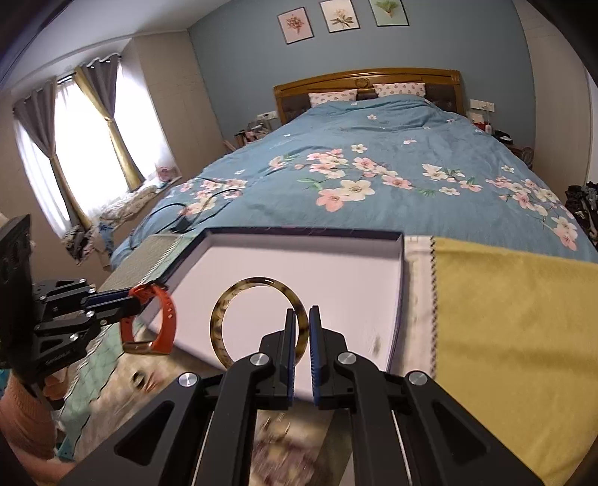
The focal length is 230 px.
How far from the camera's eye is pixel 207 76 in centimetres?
199.8

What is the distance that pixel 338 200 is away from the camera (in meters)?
0.50

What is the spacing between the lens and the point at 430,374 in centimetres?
14.6

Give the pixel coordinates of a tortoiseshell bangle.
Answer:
(224, 318)

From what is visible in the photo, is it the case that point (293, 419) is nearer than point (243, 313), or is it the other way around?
point (293, 419)

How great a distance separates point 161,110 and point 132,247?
6.338 feet

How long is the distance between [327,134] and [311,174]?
1.657 ft

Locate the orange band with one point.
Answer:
[165, 318]

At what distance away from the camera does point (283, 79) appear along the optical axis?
6.012ft

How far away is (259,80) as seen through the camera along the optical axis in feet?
6.27

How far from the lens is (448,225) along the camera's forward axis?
0.38m

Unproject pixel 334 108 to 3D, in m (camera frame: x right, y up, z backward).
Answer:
(0.275, 1.223, -1.560)

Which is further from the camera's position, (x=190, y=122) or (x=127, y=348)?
(x=190, y=122)

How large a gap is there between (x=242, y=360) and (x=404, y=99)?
1933 millimetres

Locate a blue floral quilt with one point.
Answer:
(374, 168)

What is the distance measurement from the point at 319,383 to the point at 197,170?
9.203 ft

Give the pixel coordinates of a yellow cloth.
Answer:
(516, 318)

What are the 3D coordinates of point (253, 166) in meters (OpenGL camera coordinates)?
(-0.222, 0.433, -1.006)

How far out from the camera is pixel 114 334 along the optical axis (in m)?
0.26

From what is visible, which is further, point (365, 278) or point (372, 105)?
point (372, 105)

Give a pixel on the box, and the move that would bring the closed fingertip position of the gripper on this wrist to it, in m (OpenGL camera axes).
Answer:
(336, 269), offset (0.040, 0.024, -0.129)

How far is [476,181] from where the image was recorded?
20.22 inches
